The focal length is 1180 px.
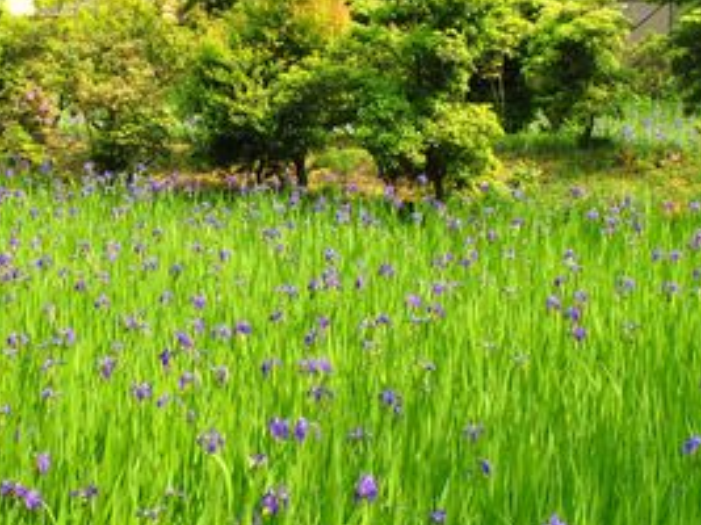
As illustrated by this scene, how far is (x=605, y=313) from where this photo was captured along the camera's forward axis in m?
5.04

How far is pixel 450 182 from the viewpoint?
9063mm

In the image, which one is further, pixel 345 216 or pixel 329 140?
pixel 329 140

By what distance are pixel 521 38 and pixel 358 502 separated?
8.79 meters

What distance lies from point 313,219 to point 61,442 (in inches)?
184

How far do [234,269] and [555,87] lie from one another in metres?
5.61

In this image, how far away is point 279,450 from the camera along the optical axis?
122 inches

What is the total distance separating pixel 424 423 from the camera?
10.8 ft

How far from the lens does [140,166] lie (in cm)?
1022

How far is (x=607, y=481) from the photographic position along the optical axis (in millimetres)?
2996

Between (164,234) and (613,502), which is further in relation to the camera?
(164,234)

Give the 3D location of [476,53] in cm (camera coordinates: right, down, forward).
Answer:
(93, -157, 899)

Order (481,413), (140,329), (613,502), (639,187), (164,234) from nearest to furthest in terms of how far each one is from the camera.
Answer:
1. (613,502)
2. (481,413)
3. (140,329)
4. (164,234)
5. (639,187)

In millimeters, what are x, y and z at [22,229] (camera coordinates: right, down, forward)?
(-2026, -204, 7103)

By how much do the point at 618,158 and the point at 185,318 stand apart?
272 inches

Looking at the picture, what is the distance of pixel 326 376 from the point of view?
151 inches

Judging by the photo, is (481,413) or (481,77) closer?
(481,413)

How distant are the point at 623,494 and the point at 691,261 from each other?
3780 mm

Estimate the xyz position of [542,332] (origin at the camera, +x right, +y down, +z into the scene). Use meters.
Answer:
(0.73, 0.27, 4.63)

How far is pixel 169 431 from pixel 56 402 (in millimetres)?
437

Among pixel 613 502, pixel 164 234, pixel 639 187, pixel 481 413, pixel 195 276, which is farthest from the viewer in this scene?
pixel 639 187

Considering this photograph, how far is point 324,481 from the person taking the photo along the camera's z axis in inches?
115

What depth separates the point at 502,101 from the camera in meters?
11.4
